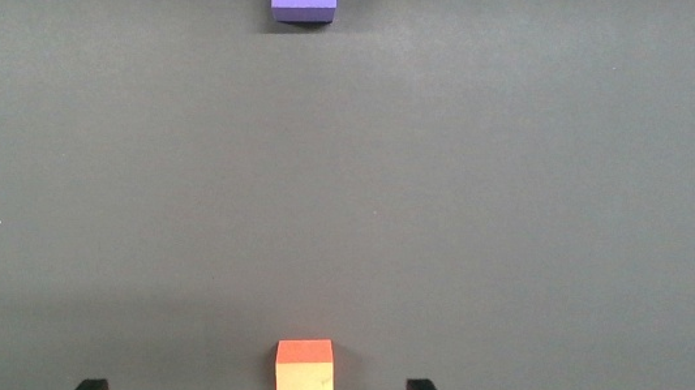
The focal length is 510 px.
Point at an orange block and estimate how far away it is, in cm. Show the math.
Pixel: (304, 380)
Opposite edges: (275, 379), (334, 379)
Span in pixels = 334 - 275 = 59 px
Real span ≈ 6.1 cm
Depth = focal length · real span / span in pixels = 510 · 6.1 / 59 = 52.7 cm
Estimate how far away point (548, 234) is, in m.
0.55
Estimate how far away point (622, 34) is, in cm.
51.1
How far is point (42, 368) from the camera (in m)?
0.60
